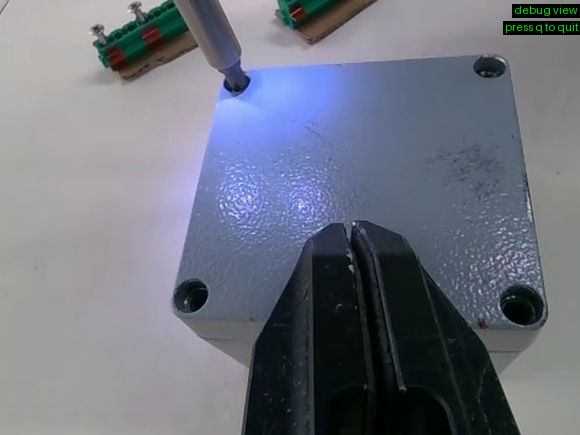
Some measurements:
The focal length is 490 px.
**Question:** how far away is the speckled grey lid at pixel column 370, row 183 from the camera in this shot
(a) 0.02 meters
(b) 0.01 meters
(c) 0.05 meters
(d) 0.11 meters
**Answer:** d

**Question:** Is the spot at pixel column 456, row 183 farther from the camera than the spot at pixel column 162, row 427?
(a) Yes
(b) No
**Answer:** b

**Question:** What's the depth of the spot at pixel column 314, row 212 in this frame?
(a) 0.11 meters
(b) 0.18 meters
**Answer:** a

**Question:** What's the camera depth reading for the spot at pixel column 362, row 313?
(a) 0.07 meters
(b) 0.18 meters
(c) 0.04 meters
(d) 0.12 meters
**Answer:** a

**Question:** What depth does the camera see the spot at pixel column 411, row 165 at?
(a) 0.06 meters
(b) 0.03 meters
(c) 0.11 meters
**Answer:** c

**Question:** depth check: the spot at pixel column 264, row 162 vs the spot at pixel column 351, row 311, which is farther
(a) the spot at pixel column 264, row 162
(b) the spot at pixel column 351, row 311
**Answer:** a

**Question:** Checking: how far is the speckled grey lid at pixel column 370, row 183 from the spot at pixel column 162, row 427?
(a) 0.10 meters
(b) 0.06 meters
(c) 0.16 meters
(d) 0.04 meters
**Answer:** a

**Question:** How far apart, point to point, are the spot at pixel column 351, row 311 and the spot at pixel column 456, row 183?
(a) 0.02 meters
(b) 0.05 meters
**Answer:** b

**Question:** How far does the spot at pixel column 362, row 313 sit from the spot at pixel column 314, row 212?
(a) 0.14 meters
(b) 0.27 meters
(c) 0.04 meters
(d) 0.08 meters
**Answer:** c

